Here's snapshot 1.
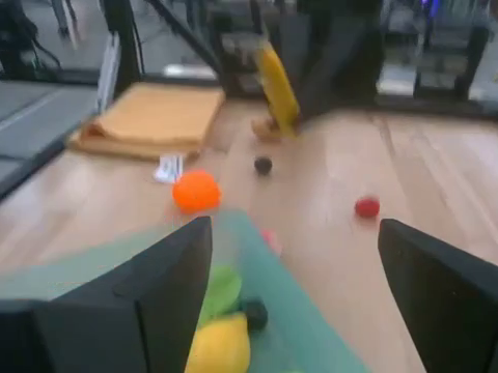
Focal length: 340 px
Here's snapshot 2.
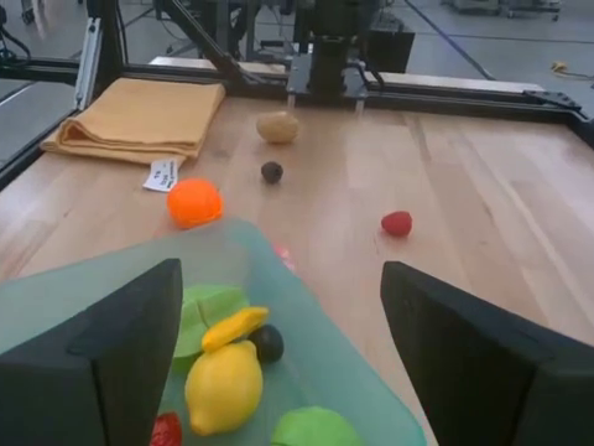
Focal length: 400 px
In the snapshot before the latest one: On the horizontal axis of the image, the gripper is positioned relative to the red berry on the left.
